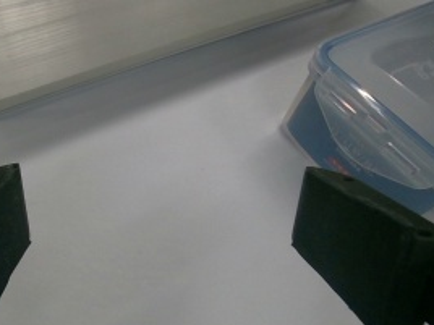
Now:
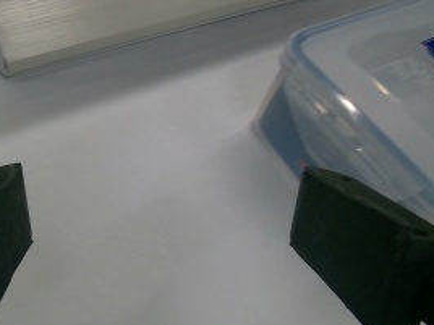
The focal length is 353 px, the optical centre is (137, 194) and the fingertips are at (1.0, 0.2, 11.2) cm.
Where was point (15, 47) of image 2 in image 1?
out of view
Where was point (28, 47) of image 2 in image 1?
[8, 86]
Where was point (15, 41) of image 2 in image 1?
out of view
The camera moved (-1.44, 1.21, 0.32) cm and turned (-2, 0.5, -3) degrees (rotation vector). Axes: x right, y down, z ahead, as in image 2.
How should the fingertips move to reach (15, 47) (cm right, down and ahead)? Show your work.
Same point in image 1: out of view, so can't triangulate
Depth ≈ 24.3 cm
Right of the camera = (x - centre x) × depth / focal length = (15 - 137) × 24.3 / 353 = -8.4 cm
Down from the camera = (y - centre y) × depth / focal length = (47 - 194) × 24.3 / 353 = -10.1 cm
From the fingertips = (right, down, depth) - fingertips = (-8.4, -10.1, 24.3) - (1.0, 0.2, 11.2) = (-9.4, -10.3, 13.1) cm
Between the fingers? no
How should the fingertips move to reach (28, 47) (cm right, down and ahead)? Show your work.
Same point in image 1: (8, 86)
Lens distortion: small
With the camera's turn undone = (8, 86) rotated by (2, -0.5, 3) degrees = (9, 65)
Shift in x = 9 - 28 = -19 px
Pixels from centre = 9 - 137 = -128 px
Depth = (focal length × move right - pixels from centre × move ahead) / shift = (353 × (-1.44) - (-128) × 0.32) / (-19) = (-508.32 - (-40.96)) / (-19) = -467.36 / (-19) = 24.6 cm
Right of the camera = (x - centre x) × depth / focal length = (28 - 137) × 24.6 / 353 = -7.6 cm
Down from the camera = (y - centre y) × depth / focal length = (47 - 194) × 24.6 / 353 = -10.2 cm
From the fingertips = (right, down, depth) - fingertips = (-7.6, -10.2, 24.6) - (1.0, 0.2, 11.2) = (-8.6, -10.4, 13.4) cm
Between the fingers? no
